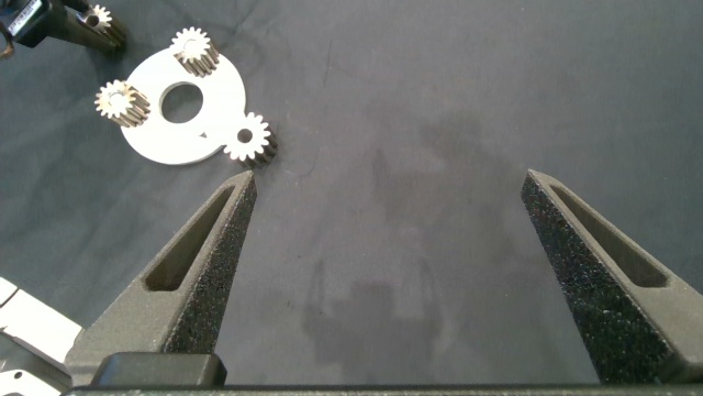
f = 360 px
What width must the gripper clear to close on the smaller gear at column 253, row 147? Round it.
~4 cm

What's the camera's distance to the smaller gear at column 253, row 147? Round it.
~36 cm

